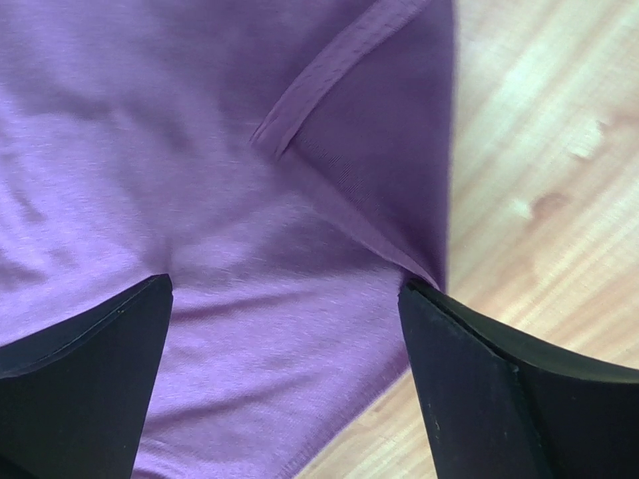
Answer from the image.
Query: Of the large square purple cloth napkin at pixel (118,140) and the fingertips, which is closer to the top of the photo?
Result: the large square purple cloth napkin at pixel (118,140)
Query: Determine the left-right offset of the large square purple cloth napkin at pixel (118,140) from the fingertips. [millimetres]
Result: left by 53 millimetres
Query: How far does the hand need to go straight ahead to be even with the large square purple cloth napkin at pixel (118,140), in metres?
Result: 0.03 metres
